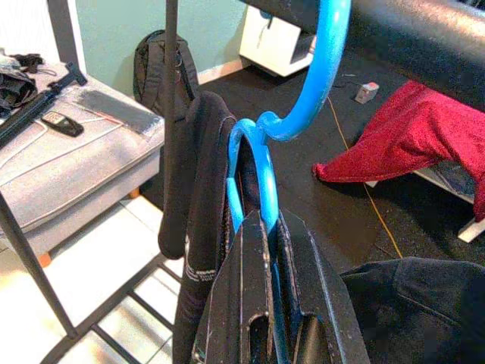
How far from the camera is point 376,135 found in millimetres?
1197

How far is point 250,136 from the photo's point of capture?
10.0cm

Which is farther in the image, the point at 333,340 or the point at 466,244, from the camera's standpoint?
the point at 466,244

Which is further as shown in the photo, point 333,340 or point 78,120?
point 78,120

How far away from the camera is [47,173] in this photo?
737 mm

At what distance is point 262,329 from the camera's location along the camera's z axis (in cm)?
6.5

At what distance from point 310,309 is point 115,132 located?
905 millimetres

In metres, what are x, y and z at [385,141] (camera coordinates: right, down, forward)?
(0.540, -0.141, 1.157)

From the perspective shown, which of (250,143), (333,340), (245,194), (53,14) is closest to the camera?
(333,340)

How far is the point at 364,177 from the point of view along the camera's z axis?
1220 millimetres

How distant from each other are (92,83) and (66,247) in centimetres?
52.6

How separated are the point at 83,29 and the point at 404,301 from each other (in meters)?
1.265

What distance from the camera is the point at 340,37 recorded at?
0.070m

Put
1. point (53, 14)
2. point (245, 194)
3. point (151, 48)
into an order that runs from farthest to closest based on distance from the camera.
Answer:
point (151, 48)
point (53, 14)
point (245, 194)

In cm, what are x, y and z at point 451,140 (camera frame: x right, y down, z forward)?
(69.3, -12.7, 101.5)

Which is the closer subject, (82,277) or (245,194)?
(245,194)

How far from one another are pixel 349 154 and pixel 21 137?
1113 mm

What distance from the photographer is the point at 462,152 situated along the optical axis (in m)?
0.996

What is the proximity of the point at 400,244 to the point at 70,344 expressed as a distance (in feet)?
3.715

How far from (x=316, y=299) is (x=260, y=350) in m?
0.016

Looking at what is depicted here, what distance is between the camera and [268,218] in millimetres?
89

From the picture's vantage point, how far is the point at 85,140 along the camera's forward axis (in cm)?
83.0

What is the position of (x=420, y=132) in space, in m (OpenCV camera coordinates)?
(0.618, -0.158, 1.059)
